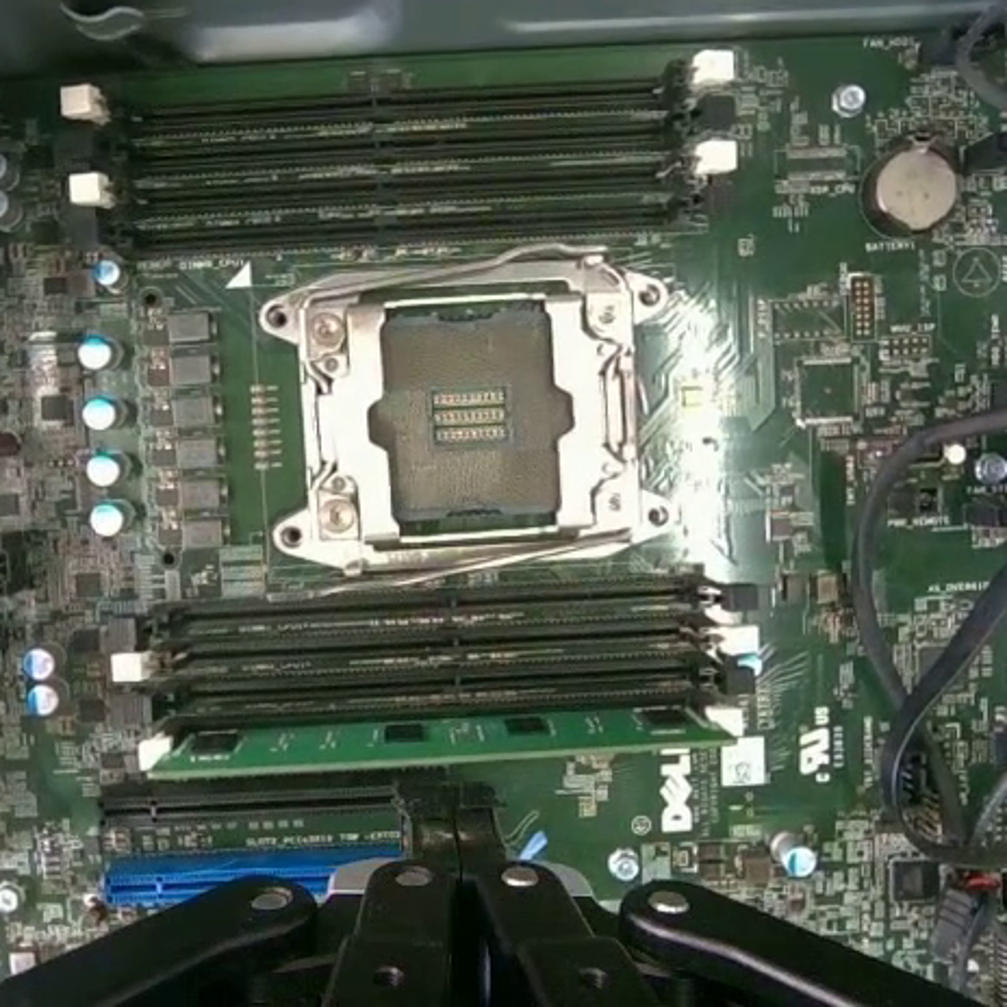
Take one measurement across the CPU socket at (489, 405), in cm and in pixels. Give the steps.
True span ≈ 8.4 cm
Edges: (304, 417), (637, 397)
Span in the image = √((637 − 304)² + (417 − 397)²) = 334 px
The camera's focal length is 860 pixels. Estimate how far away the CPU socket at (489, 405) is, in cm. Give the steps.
Distance = focal length × true span ÷ span in the image = 860 × 8.4 ÷ 334 = 21.6 cm
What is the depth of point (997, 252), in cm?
21.8
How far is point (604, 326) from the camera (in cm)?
21.3
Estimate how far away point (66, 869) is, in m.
0.23
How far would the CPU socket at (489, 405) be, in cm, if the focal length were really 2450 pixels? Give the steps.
Distance = focal length × true span ÷ span in the image = 2450 × 8.4 ÷ 334 = 61.6 cm
